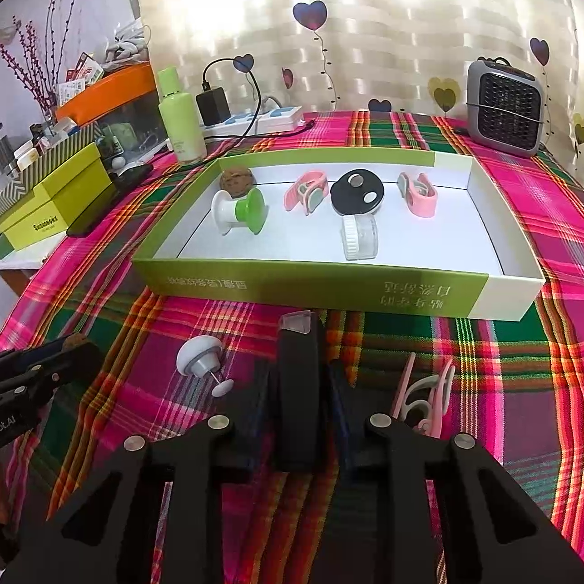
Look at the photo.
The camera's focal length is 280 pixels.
Input: Provide the 3D position vector of the black bar in the camera's frame, axes x right, y down, z forward, in mm.
Output: 2, 33, 103
Input: camera frame is x right, y down, z forward. where is the black disc, in mm?
Output: 46, -81, 195
